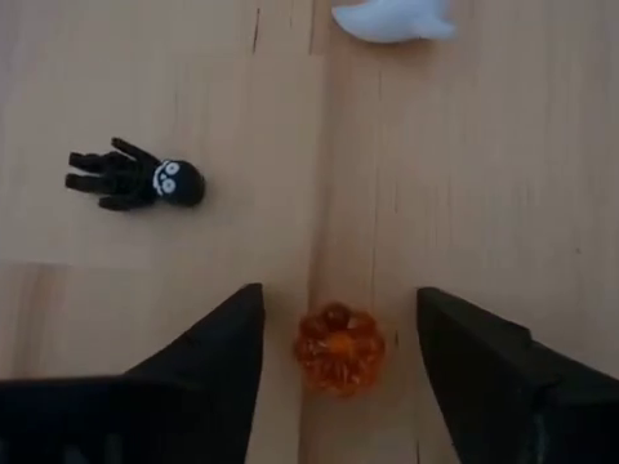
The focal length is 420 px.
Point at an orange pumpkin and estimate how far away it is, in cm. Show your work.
Pixel: (339, 342)
Edge pixels: (297, 337), (381, 361)
Span in pixels = sqrt((381 - 297)**2 + (361 - 337)**2) = 87 px
Actual span ~ 2.2 cm
Distance = focal length * actual span / span in pixels = 420 * 2.2 / 87 = 10.6 cm
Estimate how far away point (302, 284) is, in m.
0.109
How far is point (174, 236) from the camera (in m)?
0.111
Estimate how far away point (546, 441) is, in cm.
6.1
